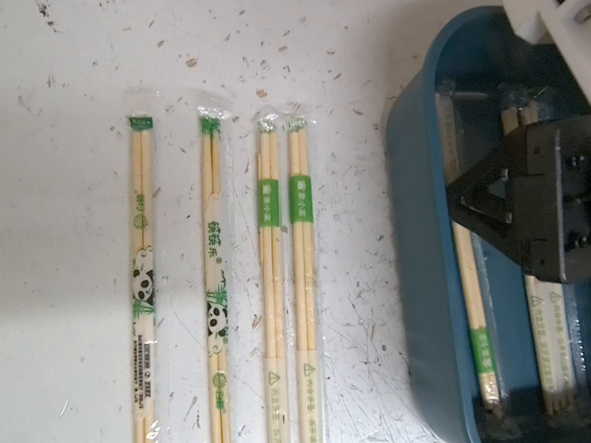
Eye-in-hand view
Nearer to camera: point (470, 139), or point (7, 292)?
point (7, 292)
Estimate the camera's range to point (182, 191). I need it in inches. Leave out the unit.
9.5
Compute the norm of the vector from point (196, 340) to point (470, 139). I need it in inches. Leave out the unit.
8.8
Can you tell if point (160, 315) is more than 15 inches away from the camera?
no
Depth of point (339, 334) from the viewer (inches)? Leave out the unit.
10.1
